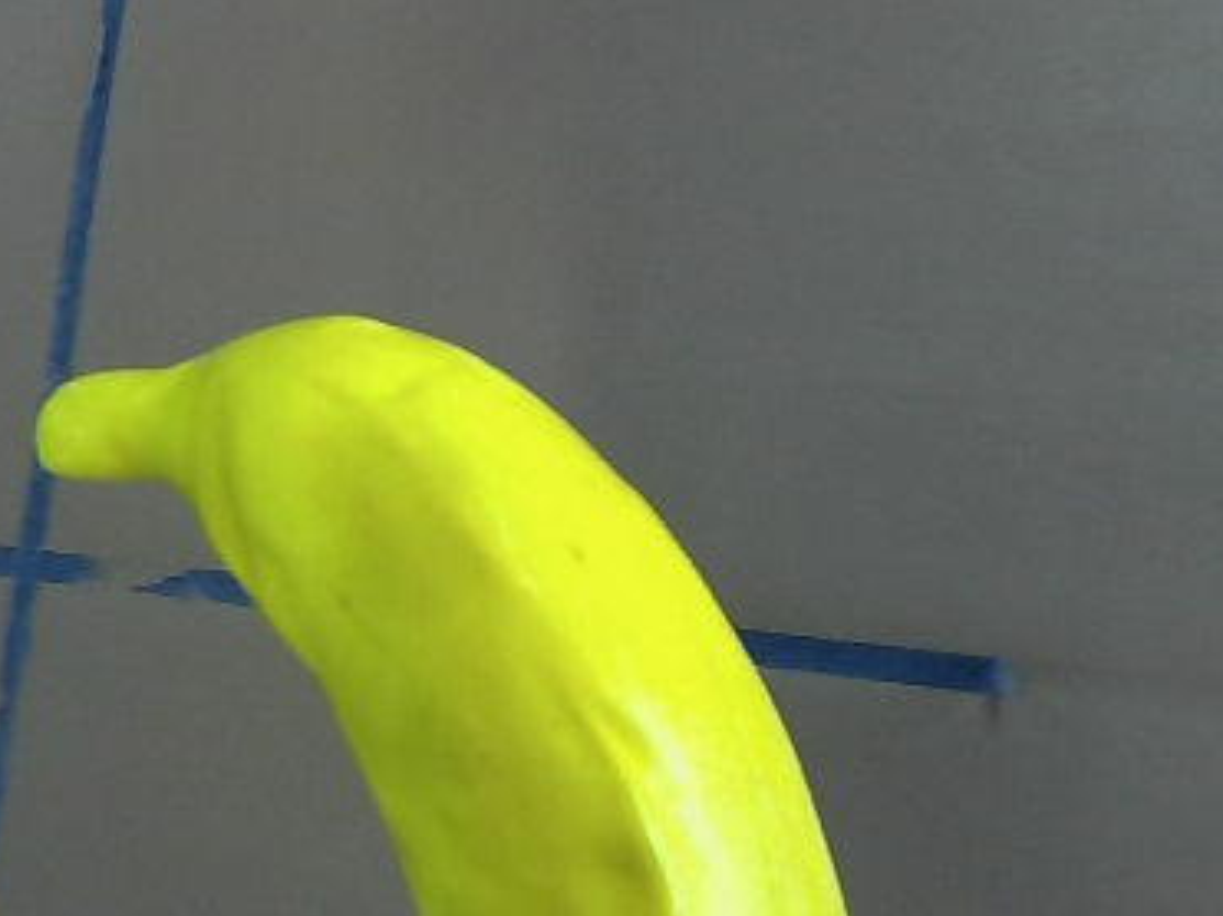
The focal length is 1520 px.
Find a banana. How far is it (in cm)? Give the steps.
Position in the image: (555, 716)
Endpoints: (390, 828), (724, 615)
Size in pixels = √((724 − 390)² + (828 − 615)²) = 396 px
Real size ≈ 3.7 cm
Depth = focal length × real size ÷ size in pixels = 1520 × 3.7 ÷ 396 = 14.2 cm
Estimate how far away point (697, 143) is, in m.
0.47
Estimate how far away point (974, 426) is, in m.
0.43
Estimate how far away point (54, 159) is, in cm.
53.1
